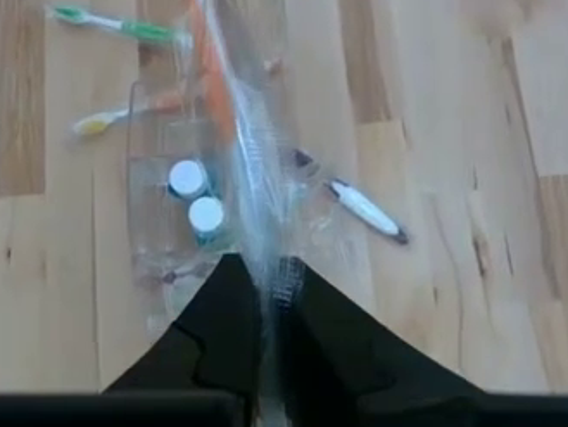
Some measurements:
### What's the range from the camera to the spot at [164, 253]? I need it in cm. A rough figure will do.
45

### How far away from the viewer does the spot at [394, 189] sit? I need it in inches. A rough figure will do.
18

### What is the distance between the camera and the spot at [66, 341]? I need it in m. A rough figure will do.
0.44

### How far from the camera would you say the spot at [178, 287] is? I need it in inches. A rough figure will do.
18

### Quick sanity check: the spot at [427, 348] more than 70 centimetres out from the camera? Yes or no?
no

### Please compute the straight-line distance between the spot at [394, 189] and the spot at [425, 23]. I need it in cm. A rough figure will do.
14

